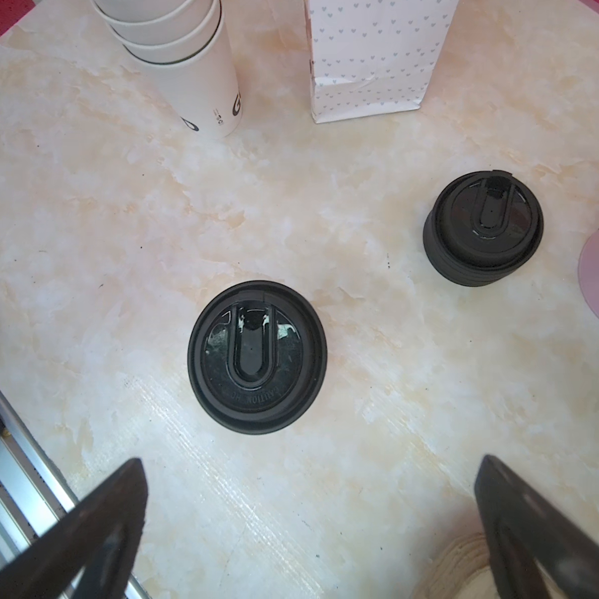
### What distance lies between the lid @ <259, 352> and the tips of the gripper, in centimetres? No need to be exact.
Looks like 11 centimetres.

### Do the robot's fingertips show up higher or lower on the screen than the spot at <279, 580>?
The robot's fingertips are higher in the photo.

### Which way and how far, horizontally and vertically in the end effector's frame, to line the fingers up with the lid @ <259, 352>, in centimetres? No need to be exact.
You'd move 3 centimetres left and 3 centimetres down.

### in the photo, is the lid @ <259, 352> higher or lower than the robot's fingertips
The lid @ <259, 352> is higher in the photo.

